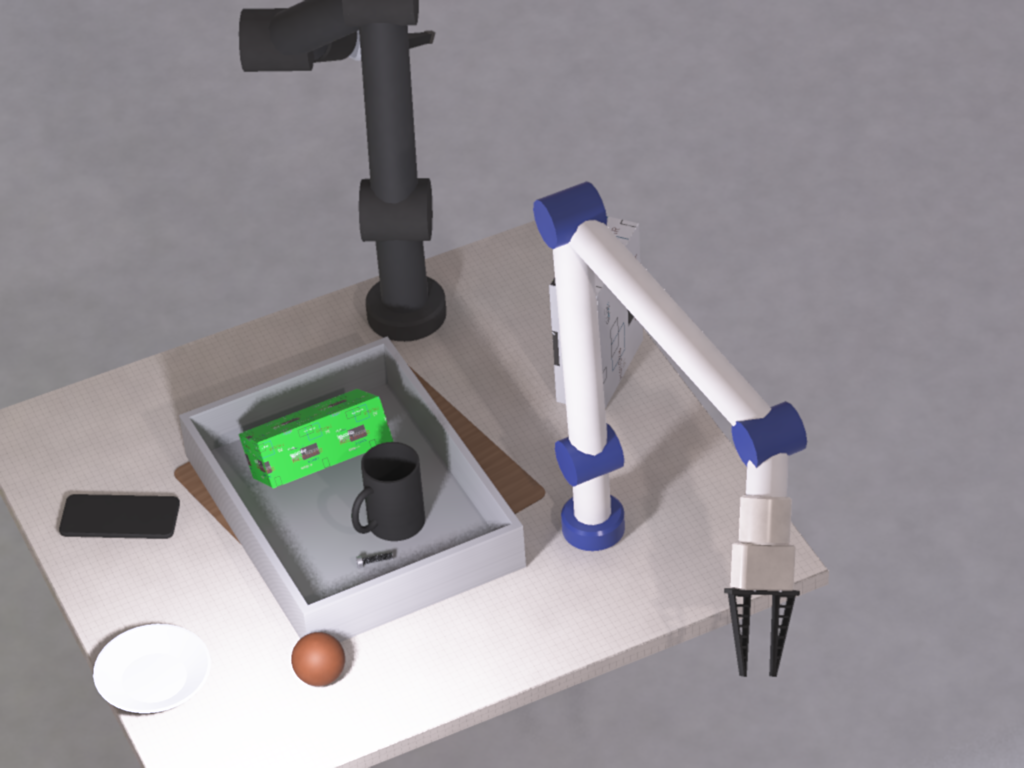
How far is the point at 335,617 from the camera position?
4073 mm

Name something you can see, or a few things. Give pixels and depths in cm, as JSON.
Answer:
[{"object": "box", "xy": [315, 437], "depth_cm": 424.3}, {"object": "plate", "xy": [152, 668], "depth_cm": 408.8}]

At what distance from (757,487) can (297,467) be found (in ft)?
2.27

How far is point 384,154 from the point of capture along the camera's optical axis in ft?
14.19

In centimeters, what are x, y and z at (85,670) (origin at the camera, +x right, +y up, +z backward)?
(-64.3, -43.2, -499.0)

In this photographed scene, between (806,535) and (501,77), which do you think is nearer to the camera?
(806,535)

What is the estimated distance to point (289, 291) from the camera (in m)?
5.58

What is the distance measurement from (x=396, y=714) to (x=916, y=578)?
1270mm

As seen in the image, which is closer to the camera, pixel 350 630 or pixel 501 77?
pixel 350 630

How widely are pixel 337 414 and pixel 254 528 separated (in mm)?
199

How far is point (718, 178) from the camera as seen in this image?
5.74 metres

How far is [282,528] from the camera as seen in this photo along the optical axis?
4249mm

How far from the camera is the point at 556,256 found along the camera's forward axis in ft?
12.80

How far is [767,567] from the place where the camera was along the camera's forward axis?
3831 mm

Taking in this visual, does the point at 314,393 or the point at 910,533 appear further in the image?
the point at 910,533

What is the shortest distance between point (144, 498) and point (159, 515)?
39mm

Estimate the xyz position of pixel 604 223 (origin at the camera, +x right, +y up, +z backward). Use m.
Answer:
(0.108, 0.187, -3.868)

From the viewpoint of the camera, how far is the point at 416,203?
4.36 meters
